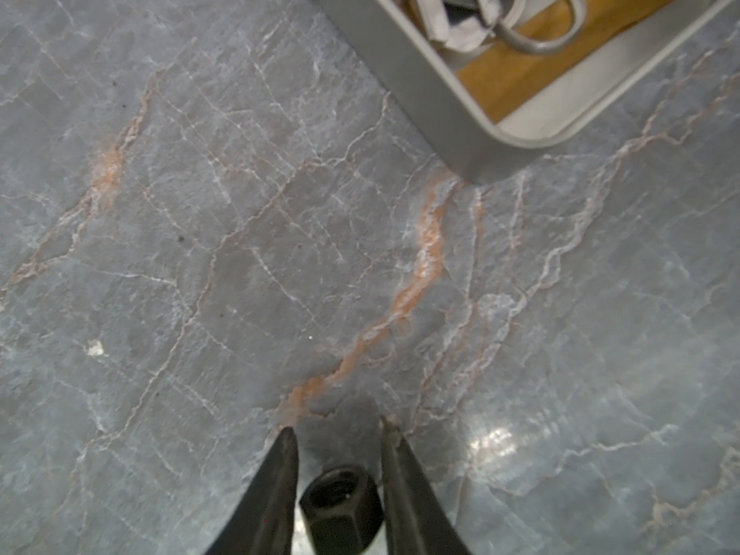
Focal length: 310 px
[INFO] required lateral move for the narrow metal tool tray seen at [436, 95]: Right.
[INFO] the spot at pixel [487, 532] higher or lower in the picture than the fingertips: Lower.
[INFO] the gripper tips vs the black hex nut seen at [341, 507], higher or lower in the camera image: Higher.
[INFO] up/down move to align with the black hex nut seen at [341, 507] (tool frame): 3 millimetres down.
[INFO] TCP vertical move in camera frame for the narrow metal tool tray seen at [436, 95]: Up.
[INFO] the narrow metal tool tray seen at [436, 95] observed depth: 74 millimetres.
